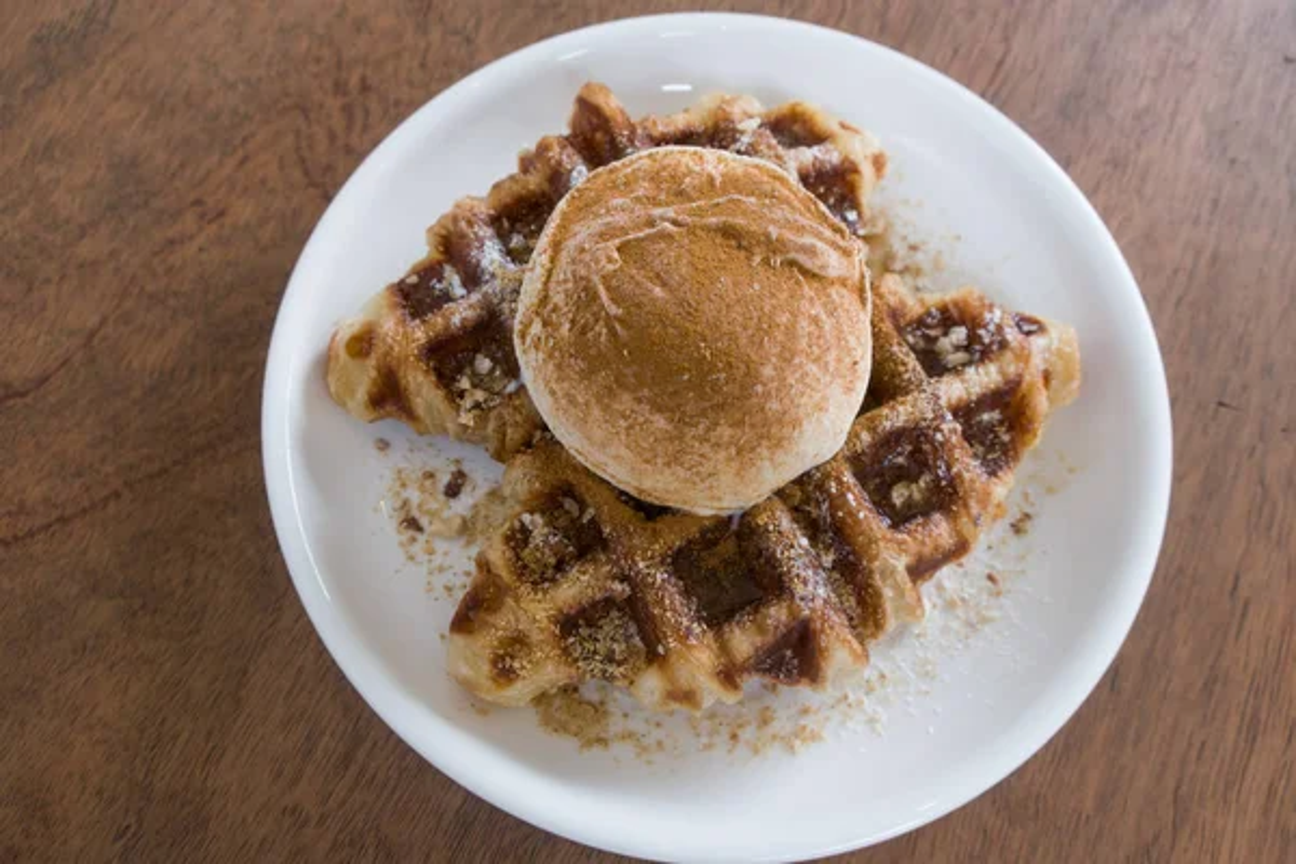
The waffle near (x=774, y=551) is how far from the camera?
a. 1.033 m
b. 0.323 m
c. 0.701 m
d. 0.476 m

b

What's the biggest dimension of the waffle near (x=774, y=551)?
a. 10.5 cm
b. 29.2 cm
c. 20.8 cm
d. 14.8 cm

d

